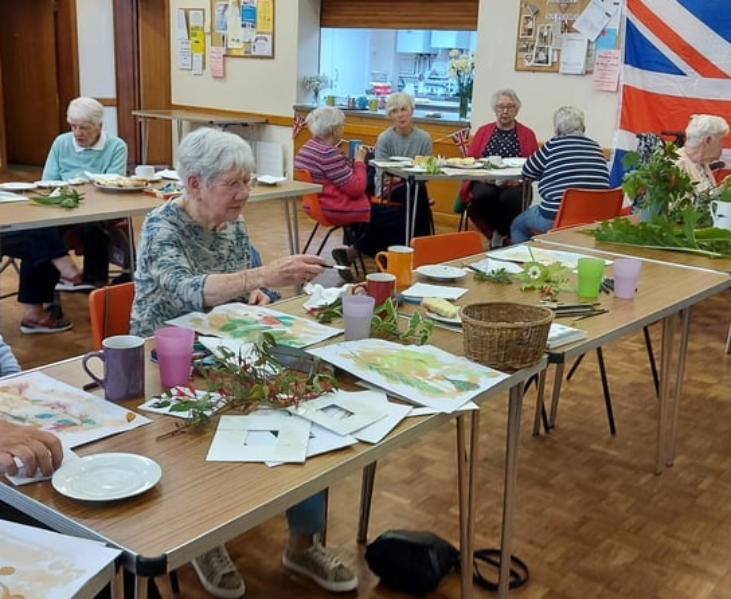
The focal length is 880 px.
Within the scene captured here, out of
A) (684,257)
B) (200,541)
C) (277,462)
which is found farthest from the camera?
(684,257)

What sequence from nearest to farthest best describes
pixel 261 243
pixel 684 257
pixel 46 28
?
1. pixel 684 257
2. pixel 261 243
3. pixel 46 28

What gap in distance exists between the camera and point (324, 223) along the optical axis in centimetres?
541

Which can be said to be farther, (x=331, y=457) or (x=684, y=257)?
(x=684, y=257)

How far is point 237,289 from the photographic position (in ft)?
7.29

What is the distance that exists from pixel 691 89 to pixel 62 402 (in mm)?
5655

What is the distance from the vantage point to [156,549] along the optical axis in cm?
116

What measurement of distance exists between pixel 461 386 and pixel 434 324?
343 mm

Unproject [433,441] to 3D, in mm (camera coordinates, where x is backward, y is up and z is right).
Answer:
(-3211, -516, 247)

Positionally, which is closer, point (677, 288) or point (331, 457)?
point (331, 457)

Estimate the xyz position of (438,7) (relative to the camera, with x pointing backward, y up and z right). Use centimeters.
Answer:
(-760, 251, 63)

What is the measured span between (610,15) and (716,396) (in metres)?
3.66

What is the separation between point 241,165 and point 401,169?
10.1 feet

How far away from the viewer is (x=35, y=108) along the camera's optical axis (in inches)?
407

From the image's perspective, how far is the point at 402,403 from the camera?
1688mm

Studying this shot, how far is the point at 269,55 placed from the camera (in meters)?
8.69

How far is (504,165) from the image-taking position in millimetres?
5816

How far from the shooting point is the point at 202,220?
7.95ft

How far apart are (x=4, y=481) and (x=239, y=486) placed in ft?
1.14

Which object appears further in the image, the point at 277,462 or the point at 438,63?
the point at 438,63

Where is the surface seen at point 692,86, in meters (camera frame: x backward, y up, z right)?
(-6.19, 1.50, 2.30)

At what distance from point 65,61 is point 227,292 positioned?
28.5 ft

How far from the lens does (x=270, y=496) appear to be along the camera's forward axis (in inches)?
52.2
